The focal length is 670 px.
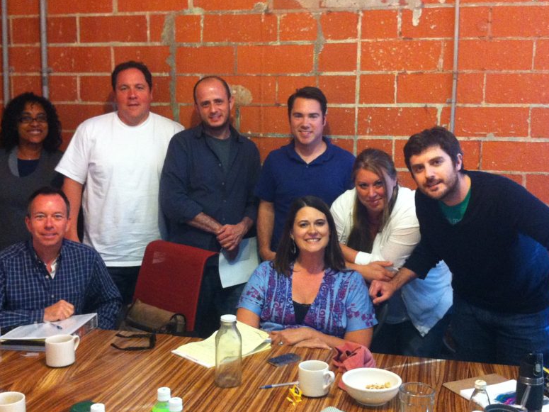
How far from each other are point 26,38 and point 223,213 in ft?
5.39

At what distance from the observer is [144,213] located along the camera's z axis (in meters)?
3.43

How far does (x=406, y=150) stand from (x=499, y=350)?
88cm

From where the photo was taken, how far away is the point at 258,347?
219 centimetres

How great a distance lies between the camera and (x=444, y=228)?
2471 millimetres

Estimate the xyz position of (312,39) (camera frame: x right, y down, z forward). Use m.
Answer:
(0.20, -0.87, 3.49)

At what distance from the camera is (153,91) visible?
3.74 m

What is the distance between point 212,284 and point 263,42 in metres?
1.31

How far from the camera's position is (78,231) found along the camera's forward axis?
148 inches

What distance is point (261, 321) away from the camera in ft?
8.32

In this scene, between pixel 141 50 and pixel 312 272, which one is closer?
pixel 312 272

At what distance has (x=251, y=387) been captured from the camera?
6.25ft

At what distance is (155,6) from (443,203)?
2.08 metres

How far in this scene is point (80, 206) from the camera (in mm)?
3603

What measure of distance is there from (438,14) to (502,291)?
151 cm

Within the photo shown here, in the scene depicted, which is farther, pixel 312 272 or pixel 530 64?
pixel 530 64

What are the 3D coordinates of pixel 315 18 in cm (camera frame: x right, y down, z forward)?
(21, -97, 347)

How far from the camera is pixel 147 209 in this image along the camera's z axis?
3435 mm

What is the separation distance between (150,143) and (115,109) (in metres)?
0.53

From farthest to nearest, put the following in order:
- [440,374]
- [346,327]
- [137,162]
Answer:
1. [137,162]
2. [346,327]
3. [440,374]

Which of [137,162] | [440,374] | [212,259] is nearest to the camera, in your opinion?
[440,374]

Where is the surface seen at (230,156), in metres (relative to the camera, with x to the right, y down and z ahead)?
(-0.22, -0.25, 3.39)

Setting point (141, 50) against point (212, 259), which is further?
point (141, 50)
